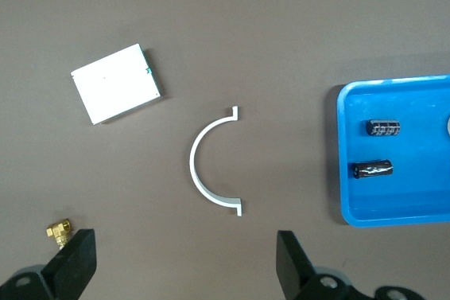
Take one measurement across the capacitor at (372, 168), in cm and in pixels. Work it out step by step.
Physical span ≈ 6.8 cm
Opposite edges: (352, 171), (392, 166)
Span in pixels = sqrt((392 - 352)^2 + (171 - 166)^2) = 40 px
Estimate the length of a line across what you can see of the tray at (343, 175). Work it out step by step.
Physical span ≈ 26.2 cm
Opposite edges: (396, 78), (402, 224)
Span in pixels = sqrt((402 - 396)^2 + (224 - 78)^2) = 146 px
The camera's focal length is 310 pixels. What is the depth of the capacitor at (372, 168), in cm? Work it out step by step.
Distance = focal length * physical span / span in pixels = 310 * 6.8 / 40 = 52.7 cm
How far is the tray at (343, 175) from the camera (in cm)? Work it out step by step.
Distance = focal length * physical span / span in pixels = 310 * 26.2 / 146 = 55.6 cm
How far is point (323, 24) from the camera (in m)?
0.560
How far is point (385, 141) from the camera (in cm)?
57.2
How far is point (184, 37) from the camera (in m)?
0.565
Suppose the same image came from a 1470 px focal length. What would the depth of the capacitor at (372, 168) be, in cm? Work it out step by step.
Distance = focal length * physical span / span in pixels = 1470 * 6.8 / 40 = 249.9 cm
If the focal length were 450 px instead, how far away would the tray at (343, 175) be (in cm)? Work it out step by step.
Distance = focal length * physical span / span in pixels = 450 * 26.2 / 146 = 80.8 cm
